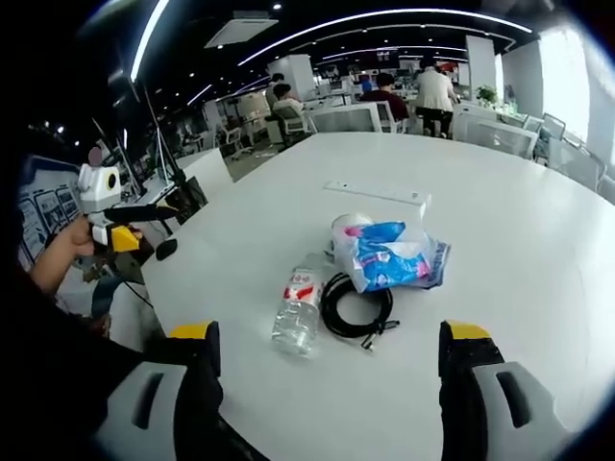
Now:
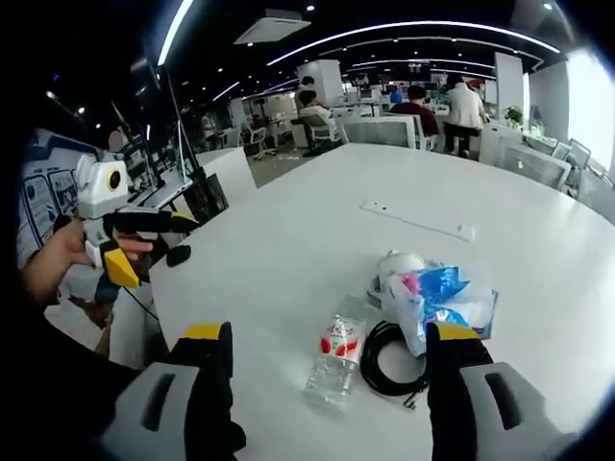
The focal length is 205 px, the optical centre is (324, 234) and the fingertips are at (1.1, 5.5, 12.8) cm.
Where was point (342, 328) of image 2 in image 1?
[300, 277]
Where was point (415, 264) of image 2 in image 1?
[362, 221]
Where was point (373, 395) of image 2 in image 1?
[334, 339]
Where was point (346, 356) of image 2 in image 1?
[304, 299]
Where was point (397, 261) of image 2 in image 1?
[344, 220]
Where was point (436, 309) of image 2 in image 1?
[374, 249]
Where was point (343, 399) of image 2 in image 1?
[307, 344]
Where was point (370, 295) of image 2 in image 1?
[327, 253]
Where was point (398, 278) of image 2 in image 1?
[340, 228]
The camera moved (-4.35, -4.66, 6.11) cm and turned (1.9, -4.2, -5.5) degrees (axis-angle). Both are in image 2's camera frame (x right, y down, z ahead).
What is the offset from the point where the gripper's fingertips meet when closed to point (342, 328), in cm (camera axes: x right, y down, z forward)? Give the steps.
Same point in image 1: (300, 277)
Lens distortion: too large to triangulate
Estimated depth ≈ 23.7 cm
Right of the camera ≈ 2.2 cm
Down from the camera ≈ 11.8 cm
From the fingertips = (right, down, depth) - fingertips = (2.2, 11.8, 23.7) - (1.1, 5.5, 12.8) = (1.1, 6.3, 10.9) cm
Would closing now pinch that exact spot? no
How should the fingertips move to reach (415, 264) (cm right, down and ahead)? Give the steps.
Same point in image 1: (362, 221)
Lens distortion: too large to triangulate
Estimated depth ≈ 27.0 cm
Right of the camera ≈ 13.0 cm
Down from the camera ≈ 4.3 cm
From the fingertips = (right, down, depth) - fingertips = (13.0, 4.3, 27.0) - (1.1, 5.5, 12.8) = (11.9, -1.2, 14.2) cm
Would closing now pinch that exact spot? no
